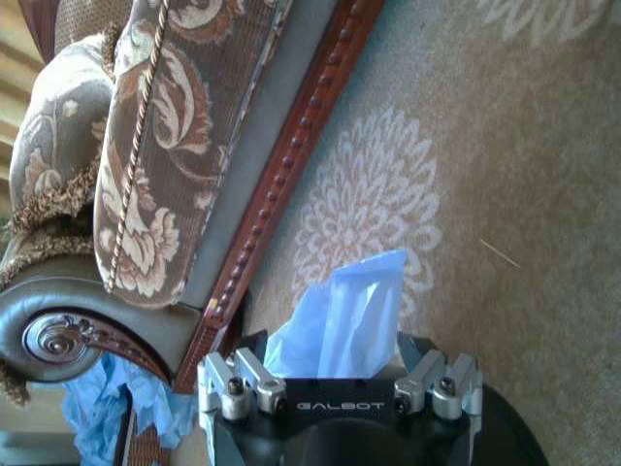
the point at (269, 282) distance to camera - 95.6 cm
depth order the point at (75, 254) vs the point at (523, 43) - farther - the point at (75, 254)
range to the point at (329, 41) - 64.1 cm
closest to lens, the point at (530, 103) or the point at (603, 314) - the point at (603, 314)
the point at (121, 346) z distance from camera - 83.8 cm
